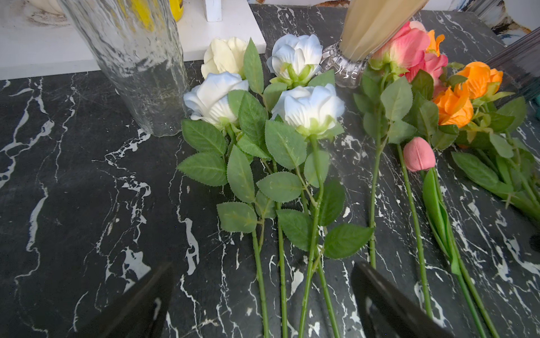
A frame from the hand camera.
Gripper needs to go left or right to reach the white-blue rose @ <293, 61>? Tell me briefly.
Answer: Right, I think.
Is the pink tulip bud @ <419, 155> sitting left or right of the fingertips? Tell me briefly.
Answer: My answer: right.
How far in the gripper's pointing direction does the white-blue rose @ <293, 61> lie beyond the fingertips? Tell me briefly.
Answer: The white-blue rose @ <293, 61>: 0.234 m.
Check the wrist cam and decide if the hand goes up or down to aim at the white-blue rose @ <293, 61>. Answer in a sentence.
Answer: Move up in the image.
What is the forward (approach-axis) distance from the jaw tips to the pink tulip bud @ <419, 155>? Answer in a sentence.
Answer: I'd say 0.173 m.
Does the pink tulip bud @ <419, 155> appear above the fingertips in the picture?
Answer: Yes.
